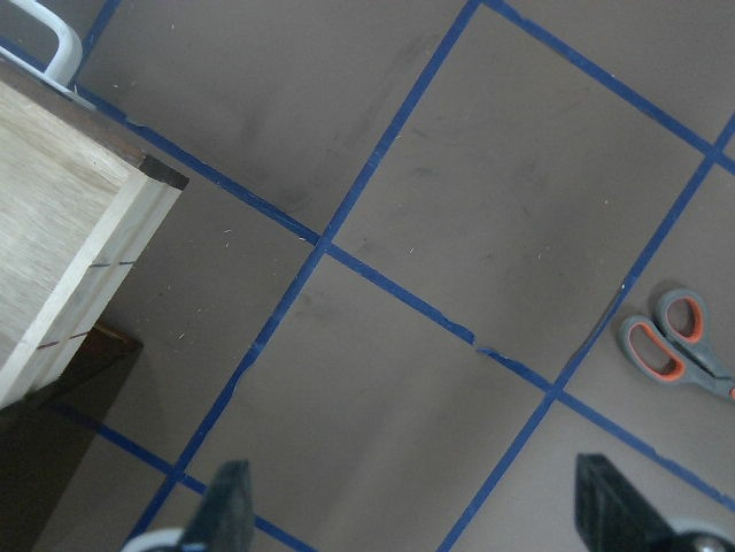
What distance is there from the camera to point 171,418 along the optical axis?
0.461m

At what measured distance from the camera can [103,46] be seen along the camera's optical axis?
427 mm

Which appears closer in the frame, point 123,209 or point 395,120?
point 123,209

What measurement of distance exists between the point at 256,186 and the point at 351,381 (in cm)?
18.3

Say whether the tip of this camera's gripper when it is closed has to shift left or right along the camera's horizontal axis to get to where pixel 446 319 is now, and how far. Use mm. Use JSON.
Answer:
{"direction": "right", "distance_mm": 54}

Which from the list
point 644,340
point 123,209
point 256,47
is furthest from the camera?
point 644,340

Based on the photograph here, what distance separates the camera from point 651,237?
0.450m

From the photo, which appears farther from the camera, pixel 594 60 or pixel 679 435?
pixel 679 435

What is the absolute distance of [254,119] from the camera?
0.435 meters

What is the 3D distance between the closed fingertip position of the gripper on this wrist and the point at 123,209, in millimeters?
207

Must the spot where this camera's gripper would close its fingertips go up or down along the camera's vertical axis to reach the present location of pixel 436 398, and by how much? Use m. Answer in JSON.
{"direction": "down", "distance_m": 0.047}

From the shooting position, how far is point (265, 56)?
0.429 metres

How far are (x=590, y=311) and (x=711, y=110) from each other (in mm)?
191

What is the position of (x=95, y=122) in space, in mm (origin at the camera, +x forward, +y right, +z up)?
(260, -133, 76)

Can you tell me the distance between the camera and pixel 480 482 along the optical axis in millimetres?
472

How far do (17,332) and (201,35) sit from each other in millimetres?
263

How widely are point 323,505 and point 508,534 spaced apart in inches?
6.62

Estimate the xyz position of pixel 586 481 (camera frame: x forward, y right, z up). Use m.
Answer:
(0.138, 0.056, -0.053)

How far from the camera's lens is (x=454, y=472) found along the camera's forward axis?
0.471 m

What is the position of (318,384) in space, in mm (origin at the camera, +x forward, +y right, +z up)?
(460, -43, -92)

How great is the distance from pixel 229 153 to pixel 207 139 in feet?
0.068

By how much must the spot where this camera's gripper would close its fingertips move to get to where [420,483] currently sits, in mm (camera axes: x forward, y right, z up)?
(311, 34, -124)

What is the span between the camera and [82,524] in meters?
0.470

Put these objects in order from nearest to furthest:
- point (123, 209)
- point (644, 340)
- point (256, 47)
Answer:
point (123, 209)
point (256, 47)
point (644, 340)

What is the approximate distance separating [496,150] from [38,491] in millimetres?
493

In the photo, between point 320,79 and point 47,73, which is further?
point 320,79

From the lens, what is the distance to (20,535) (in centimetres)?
47.0
